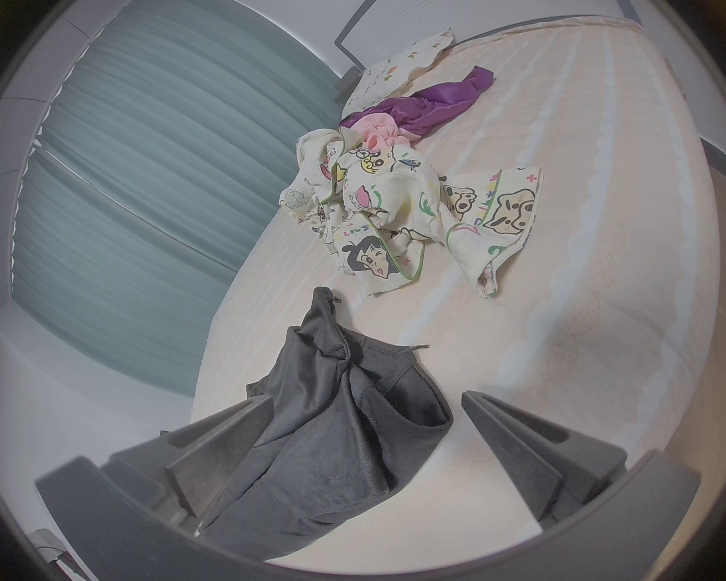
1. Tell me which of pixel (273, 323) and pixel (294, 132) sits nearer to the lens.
Pixel (273, 323)
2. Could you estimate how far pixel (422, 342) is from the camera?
146 mm
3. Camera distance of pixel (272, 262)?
577 mm
